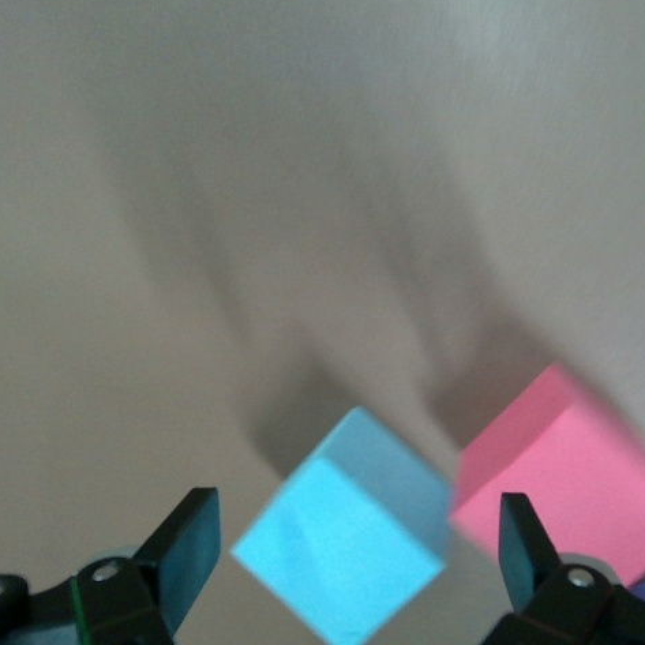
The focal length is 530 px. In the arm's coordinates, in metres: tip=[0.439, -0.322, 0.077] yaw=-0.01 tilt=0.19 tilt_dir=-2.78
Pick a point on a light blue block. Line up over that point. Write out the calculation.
Light blue block: at (345, 525)
Where the gripper would land: (402, 429)
Offset right in the picture ≈ -0.012 m
Offset up in the picture ≈ -0.017 m
Picture right, in the arm's axes = (cos(yaw), sin(yaw)) = (cos(-0.01), sin(-0.01)) = (1.000, -0.010)
Picture up, in the arm's axes = (-sin(yaw), cos(yaw)) = (0.010, 1.000)
Move = offset right × picture right + offset up × picture up = -0.012 × (1.000, -0.010) + (-0.017) × (0.010, 1.000) = (-0.012, -0.017) m
New position = tip + move = (0.439, -0.322) + (-0.012, -0.017) = (0.427, -0.339) m
Length of the move = √((-0.012)² + (-0.017)²) = 0.021 m
Lined up to begin with (within 0.02 m)? 0.021 ≥ 0.02, so no
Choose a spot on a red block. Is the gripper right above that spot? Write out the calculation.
Red block: at (578, 471)
Where the gripper would land: (402, 429)
Offset right in the picture ≈ 0.069 m
Offset up in the picture ≈ 0.011 m, after correcting for the viewing angle (in raw pixels, the point is below the landing spot)
Picture right, in the arm's axes = (cos(yaw), sin(yaw)) = (cos(-0.01), sin(-0.01)) = (1.000, -0.010)
Picture up, in the arm's axes = (-sin(yaw), cos(yaw)) = (0.010, 1.000)
Move = offset right × picture right + offset up × picture up = 0.069 × (1.000, -0.010) + 0.011 × (0.010, 1.000) = (0.069, 0.010) m
New position = tip + move = (0.439, -0.322) + (0.069, 0.010) = (0.508, -0.312) m
Length of the move = √(0.069² + 0.010²) = 0.070 m
Lined up (within 0.02 m)? 0.070 ≥ 0.02, so no
